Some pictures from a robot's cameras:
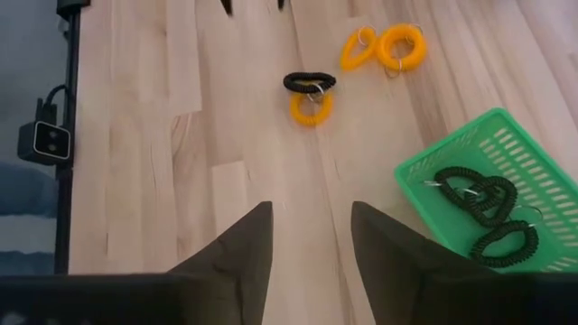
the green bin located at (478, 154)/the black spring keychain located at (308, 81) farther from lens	The black spring keychain.
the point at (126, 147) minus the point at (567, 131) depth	9.6 centimetres.
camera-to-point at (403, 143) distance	32.3 centimetres.
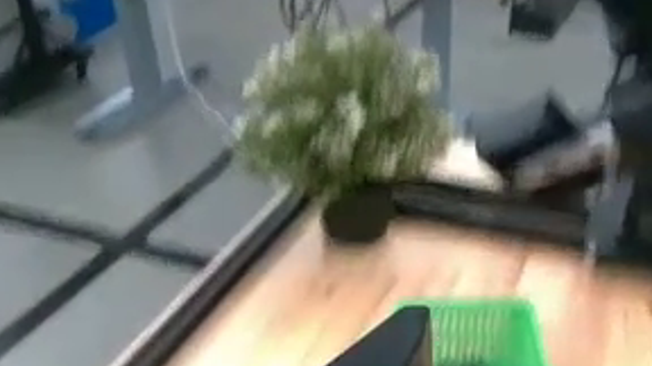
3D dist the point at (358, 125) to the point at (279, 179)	9.2 centimetres.
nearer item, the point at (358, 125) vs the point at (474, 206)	The point at (358, 125).
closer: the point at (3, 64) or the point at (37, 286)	The point at (37, 286).
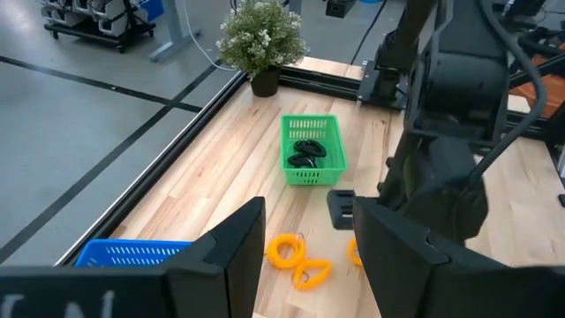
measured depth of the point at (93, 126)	191.5 centimetres.
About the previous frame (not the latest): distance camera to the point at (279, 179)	67.4 centimetres.
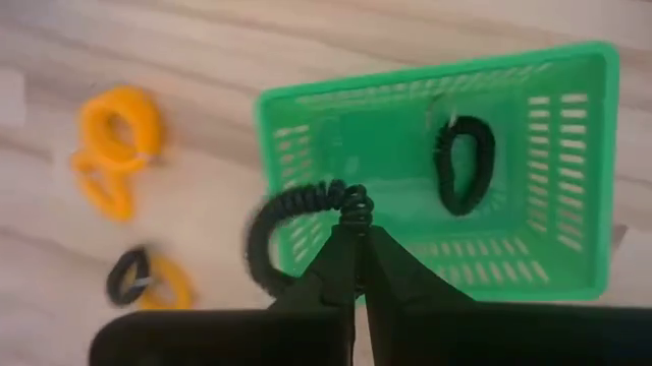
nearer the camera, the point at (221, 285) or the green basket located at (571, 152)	The green basket located at (571, 152).
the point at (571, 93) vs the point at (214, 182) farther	The point at (214, 182).
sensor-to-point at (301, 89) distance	15.6 centimetres.
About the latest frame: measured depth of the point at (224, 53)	21.7 centimetres.
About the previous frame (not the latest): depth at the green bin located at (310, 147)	57.5 centimetres.
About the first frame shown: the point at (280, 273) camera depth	31.4 centimetres.
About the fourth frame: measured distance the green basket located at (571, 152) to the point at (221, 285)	24.1 centimetres.
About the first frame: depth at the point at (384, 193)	31.4 centimetres.
